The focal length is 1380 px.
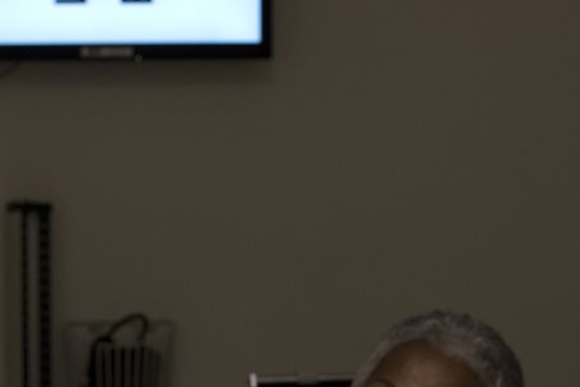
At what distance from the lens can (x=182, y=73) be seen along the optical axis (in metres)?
3.47

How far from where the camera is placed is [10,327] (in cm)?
344

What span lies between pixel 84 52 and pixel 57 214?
41 cm

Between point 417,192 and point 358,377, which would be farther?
point 417,192

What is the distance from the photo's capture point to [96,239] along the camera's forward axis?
11.3 feet

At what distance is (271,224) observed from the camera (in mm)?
3501

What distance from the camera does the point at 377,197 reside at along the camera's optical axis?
3.53 metres

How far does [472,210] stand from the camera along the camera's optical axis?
11.7 ft

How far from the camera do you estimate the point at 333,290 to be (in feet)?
11.5

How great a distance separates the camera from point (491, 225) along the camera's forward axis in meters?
3.56

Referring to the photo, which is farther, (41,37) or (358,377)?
(41,37)

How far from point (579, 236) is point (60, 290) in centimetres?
134

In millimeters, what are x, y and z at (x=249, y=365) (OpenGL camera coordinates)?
(-102, -439, -3494)

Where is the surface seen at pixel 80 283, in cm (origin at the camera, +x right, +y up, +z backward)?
(-53, -23, -345)

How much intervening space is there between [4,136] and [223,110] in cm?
55

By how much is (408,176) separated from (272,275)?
0.43 meters

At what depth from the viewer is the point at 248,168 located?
349 cm

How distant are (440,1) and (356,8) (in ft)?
0.71

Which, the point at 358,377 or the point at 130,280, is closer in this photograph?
the point at 358,377

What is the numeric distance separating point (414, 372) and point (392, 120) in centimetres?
117

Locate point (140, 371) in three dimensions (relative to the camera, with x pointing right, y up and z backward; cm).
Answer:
(-37, -44, -335)
